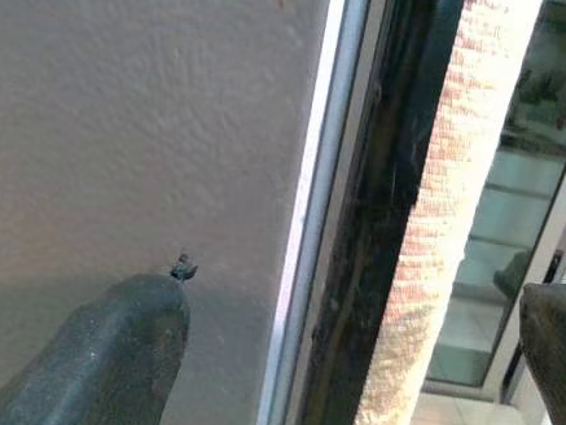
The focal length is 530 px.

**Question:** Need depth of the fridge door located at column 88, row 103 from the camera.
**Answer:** 10.1 cm

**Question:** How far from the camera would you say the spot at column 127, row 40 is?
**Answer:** 9.7 cm

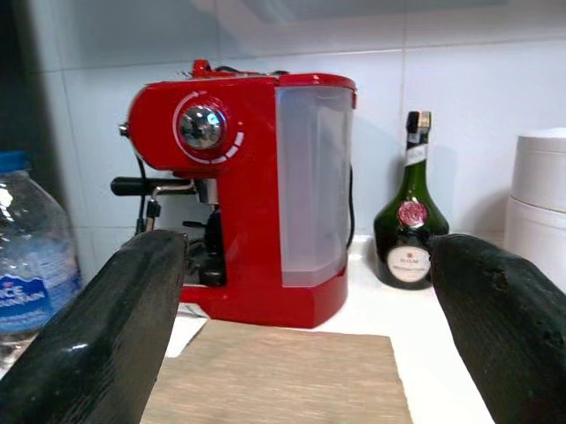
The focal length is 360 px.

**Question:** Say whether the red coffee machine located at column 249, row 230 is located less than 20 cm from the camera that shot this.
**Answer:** no

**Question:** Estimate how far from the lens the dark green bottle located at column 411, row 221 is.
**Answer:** 46.0 cm

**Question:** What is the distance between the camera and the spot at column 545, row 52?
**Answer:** 49.3 cm

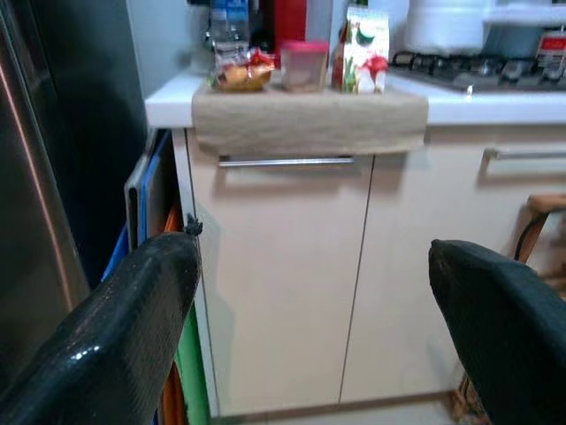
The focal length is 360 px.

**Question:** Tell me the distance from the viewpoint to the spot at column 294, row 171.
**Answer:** 57.3 cm

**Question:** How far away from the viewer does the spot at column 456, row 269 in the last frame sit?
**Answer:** 8.7 cm

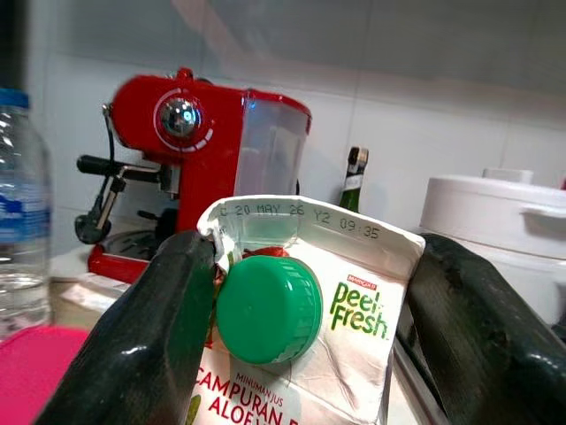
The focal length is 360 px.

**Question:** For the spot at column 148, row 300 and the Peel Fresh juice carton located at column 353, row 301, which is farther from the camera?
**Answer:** the Peel Fresh juice carton located at column 353, row 301

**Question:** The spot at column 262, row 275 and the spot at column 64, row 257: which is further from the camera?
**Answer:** the spot at column 64, row 257

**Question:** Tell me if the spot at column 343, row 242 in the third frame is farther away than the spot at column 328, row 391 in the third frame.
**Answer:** no

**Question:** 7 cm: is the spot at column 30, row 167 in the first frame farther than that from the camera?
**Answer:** yes

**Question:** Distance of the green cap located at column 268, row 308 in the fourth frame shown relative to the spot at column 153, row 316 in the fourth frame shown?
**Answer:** 2.9 cm

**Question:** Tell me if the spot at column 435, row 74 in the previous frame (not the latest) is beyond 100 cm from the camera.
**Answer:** no

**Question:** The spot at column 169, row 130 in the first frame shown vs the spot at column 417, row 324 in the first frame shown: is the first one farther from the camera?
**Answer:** no

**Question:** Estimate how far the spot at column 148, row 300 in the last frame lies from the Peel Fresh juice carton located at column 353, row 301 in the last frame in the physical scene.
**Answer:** 5.2 cm

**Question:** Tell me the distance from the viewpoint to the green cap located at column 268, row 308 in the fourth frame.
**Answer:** 8.2 cm

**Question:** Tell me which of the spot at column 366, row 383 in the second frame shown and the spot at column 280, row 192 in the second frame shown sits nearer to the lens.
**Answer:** the spot at column 366, row 383 in the second frame shown

